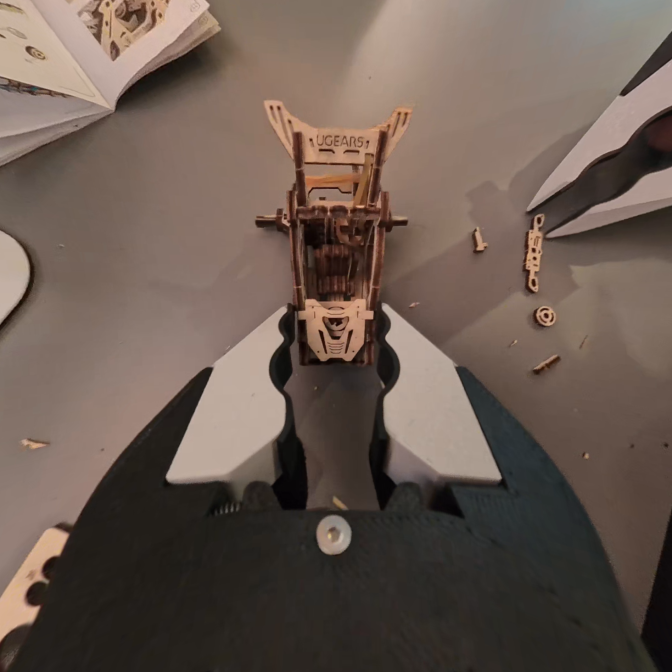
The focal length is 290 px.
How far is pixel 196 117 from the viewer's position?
0.619 ft

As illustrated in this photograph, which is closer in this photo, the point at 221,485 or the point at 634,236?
the point at 221,485

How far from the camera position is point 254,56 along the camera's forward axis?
0.660ft

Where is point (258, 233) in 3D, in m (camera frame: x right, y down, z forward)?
(-0.048, -0.064, 0.179)

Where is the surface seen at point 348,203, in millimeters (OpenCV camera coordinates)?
(6, -60, 129)

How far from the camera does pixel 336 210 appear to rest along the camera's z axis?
0.12m

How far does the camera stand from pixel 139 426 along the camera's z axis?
0.15 meters

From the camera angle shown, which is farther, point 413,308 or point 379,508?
point 413,308

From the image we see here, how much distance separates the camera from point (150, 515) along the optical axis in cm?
5.5

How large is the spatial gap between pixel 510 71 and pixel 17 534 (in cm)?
42.6

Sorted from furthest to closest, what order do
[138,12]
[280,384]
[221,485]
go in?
[138,12], [280,384], [221,485]

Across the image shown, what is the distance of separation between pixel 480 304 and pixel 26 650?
0.21m

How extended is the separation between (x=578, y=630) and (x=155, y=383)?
179mm

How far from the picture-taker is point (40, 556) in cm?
13.4

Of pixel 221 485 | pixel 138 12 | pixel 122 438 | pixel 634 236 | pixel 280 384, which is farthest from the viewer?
pixel 634 236

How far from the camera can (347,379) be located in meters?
0.17

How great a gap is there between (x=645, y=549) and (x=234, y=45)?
0.41 m

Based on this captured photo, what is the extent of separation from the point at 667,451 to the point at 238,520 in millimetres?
259

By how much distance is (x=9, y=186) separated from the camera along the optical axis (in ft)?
0.55

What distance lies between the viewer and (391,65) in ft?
0.69

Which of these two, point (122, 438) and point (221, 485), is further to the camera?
point (122, 438)

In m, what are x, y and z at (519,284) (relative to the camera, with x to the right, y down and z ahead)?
(0.121, -0.034, 0.189)

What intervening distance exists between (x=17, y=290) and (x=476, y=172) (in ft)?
0.95
